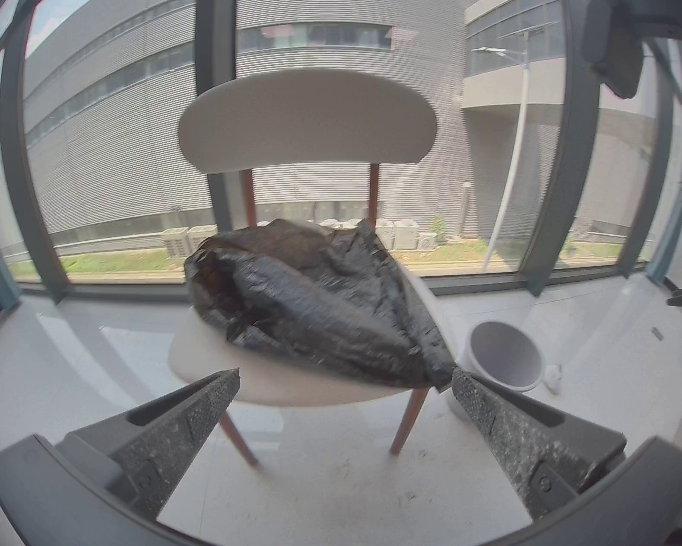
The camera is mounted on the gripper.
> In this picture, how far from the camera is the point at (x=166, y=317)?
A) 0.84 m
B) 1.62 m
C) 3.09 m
A
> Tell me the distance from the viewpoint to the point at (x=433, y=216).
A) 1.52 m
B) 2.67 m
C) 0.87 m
C
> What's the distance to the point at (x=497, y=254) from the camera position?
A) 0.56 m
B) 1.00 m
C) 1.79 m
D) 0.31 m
B
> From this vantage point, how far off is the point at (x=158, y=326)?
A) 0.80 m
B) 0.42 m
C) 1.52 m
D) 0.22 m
A
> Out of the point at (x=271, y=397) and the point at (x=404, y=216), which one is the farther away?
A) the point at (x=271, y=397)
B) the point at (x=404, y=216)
B
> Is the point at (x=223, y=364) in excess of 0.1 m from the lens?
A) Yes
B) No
A
